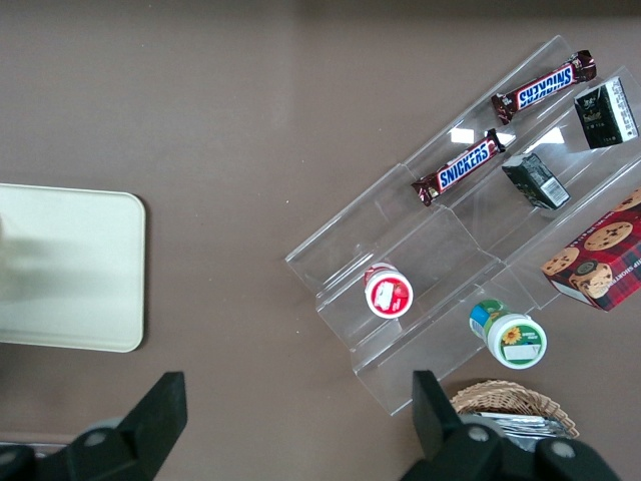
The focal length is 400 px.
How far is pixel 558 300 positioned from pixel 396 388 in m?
0.286

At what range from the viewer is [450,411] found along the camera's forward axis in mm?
111

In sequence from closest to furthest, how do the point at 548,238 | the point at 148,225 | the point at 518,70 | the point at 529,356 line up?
the point at 529,356, the point at 548,238, the point at 518,70, the point at 148,225

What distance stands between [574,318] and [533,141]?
0.274 meters

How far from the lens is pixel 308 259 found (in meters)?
0.612

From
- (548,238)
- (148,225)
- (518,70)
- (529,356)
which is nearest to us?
(529,356)

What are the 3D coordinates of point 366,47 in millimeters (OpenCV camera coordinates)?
(57, -273, 573)

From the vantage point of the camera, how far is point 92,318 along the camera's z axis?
2.106 ft

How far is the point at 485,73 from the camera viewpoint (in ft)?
1.883

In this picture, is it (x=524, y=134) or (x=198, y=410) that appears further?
(x=198, y=410)

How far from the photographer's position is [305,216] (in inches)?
23.93

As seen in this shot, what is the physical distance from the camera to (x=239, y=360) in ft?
2.103

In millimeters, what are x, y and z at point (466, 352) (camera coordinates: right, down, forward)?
(183, 151, 523)

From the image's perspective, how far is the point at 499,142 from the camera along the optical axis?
0.522 metres

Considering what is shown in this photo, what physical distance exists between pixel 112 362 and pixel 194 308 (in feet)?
0.549

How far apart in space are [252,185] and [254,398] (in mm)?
344

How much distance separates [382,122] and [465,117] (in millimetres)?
118

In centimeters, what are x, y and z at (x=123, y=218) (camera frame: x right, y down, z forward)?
(-31.4, -2.9, 61.8)

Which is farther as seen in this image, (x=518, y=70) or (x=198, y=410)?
(x=198, y=410)

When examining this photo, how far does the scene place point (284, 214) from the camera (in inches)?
23.96

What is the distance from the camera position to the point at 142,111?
0.600 metres

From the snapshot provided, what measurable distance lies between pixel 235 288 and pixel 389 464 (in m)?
0.382
